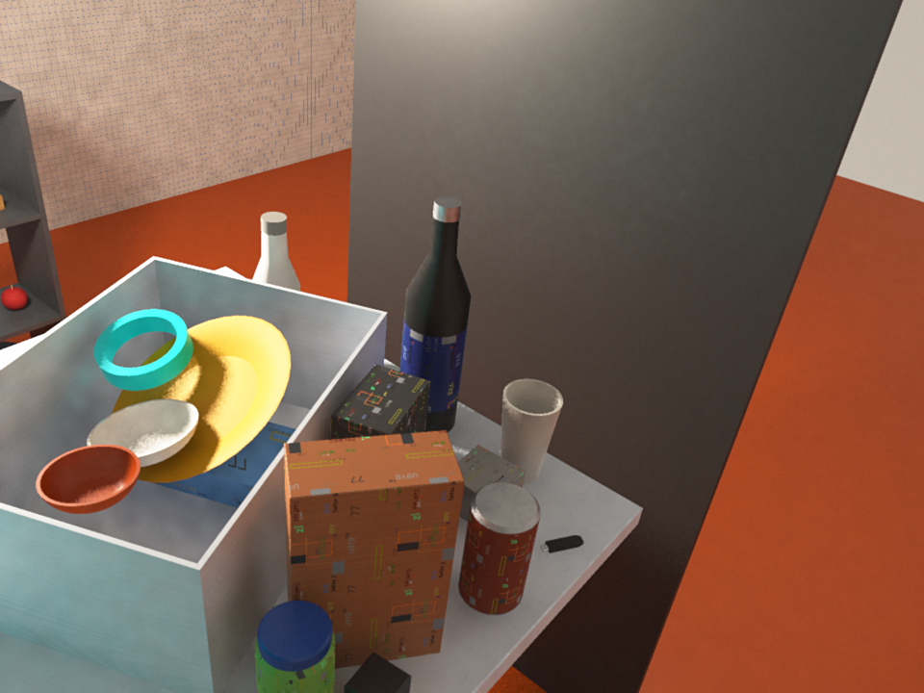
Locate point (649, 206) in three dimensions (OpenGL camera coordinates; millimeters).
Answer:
(260, 194, -1108)

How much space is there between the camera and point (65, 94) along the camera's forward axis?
2.968 metres

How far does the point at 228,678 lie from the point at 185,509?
21.7 cm

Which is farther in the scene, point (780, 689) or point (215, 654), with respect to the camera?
point (780, 689)

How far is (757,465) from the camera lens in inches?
94.10

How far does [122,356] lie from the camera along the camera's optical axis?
0.944 m

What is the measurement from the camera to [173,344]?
2.907 ft

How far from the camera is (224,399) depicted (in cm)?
82.5

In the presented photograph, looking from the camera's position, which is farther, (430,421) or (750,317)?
(750,317)

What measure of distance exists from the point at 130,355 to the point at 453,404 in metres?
0.394

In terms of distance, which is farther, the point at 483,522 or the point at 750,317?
the point at 750,317

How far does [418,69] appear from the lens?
4.176ft

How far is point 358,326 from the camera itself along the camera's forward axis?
3.050 ft

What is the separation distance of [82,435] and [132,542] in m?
0.165

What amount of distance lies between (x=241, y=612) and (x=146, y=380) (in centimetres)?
27.4

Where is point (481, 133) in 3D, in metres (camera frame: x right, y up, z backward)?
(0.031, 0.332, -1.241)

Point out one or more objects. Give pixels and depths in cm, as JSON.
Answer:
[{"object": "can", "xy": [498, 548], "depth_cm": 73.0}, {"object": "bottle", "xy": [438, 318], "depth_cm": 90.3}]

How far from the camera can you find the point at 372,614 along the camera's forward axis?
0.689 meters
